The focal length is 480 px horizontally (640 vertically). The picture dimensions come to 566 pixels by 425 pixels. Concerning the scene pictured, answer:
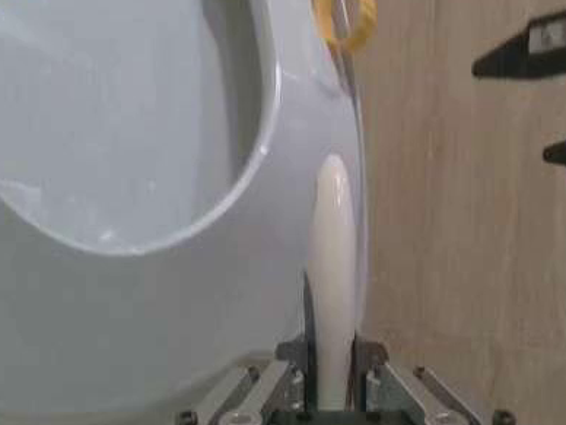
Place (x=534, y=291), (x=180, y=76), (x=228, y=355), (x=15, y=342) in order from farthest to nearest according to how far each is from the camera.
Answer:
(x=534, y=291)
(x=180, y=76)
(x=228, y=355)
(x=15, y=342)

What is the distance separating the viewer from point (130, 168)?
0.32 metres

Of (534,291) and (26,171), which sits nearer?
(26,171)

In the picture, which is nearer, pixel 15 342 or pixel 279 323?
pixel 15 342

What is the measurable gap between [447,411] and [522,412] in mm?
459

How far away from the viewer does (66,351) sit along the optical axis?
0.753 feet

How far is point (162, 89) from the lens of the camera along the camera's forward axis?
0.34 metres

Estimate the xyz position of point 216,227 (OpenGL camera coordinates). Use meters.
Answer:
(-0.037, -0.006, -0.265)

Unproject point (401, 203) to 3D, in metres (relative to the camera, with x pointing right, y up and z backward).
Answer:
(0.169, 0.010, -0.660)

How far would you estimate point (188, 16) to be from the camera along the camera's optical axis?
0.37 m

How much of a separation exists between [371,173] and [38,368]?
55.1cm

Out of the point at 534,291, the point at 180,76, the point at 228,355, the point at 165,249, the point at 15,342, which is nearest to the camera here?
the point at 15,342

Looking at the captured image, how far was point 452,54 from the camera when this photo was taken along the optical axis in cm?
64.0

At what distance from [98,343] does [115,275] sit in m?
0.03

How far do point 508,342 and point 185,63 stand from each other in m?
0.42

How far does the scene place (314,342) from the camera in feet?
0.59

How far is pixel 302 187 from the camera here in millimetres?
309

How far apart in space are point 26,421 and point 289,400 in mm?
146

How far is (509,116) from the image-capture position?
1.865ft

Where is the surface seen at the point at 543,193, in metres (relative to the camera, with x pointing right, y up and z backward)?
(0.302, 0.017, -0.526)

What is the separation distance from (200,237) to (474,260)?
0.42 m

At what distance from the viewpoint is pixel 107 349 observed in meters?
0.24

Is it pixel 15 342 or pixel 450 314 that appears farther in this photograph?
pixel 450 314
